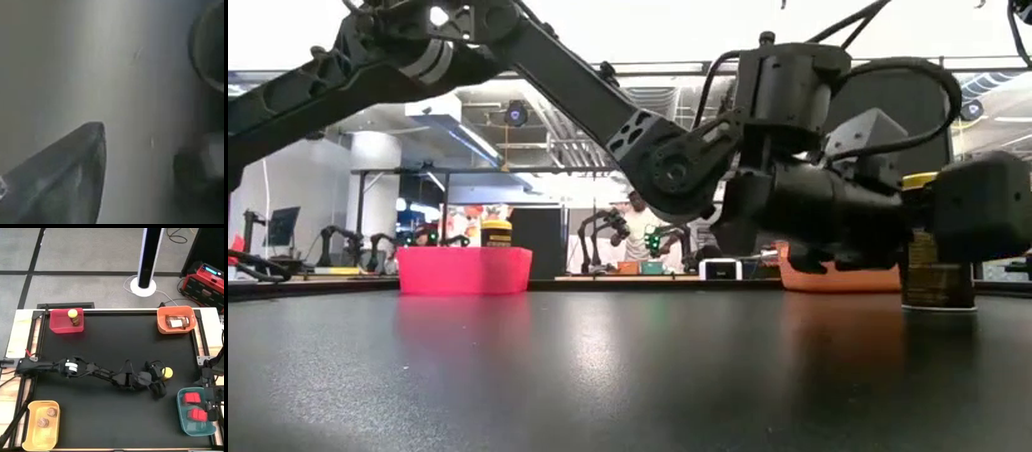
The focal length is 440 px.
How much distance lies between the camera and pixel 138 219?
332 mm

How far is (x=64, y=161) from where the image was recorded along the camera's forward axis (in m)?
0.086

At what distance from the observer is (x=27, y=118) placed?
1.207 feet

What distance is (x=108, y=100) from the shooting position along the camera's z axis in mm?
377

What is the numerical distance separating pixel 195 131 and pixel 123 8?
0.466ft

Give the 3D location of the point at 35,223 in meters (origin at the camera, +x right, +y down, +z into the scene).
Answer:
(-0.011, 0.016, 0.071)

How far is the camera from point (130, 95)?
0.380 metres

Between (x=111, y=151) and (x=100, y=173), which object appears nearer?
(x=100, y=173)

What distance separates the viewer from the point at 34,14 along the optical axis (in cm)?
41.6

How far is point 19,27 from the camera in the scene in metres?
0.408

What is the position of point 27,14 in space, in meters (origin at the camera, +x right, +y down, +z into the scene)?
(-0.075, -0.090, 0.415)

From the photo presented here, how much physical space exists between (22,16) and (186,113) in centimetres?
17.4

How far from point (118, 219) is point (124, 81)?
0.117 metres

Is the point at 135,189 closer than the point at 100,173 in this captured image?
No

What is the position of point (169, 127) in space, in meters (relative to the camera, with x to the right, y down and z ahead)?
(0.048, 0.013, 0.367)

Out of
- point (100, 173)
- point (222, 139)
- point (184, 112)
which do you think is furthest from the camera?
point (184, 112)

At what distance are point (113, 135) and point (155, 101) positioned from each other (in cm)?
4.7

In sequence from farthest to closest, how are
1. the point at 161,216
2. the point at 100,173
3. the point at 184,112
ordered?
1. the point at 184,112
2. the point at 161,216
3. the point at 100,173

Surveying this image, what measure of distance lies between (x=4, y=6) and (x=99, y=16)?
85 mm

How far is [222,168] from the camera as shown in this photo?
0.257 m

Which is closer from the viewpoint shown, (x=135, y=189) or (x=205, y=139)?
(x=205, y=139)

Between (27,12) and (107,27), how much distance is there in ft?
0.240

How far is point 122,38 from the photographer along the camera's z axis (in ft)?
1.338
